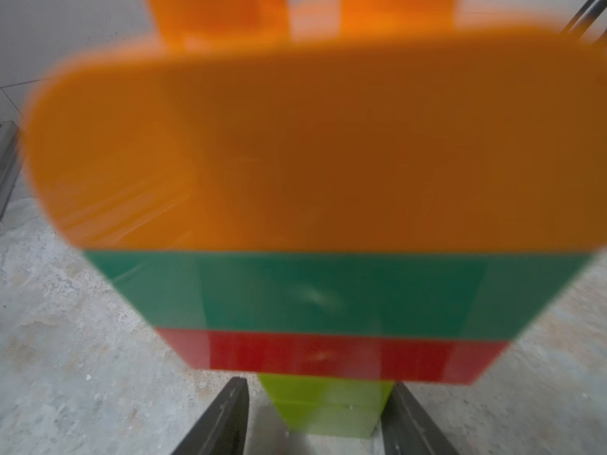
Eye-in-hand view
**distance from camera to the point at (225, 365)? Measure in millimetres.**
68 millimetres

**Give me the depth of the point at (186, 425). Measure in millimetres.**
102 millimetres

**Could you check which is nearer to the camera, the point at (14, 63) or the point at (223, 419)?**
the point at (223, 419)

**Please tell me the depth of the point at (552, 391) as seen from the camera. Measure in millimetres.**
95 millimetres

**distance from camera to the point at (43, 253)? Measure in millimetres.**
191 millimetres

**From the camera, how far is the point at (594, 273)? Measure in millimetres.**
130 millimetres

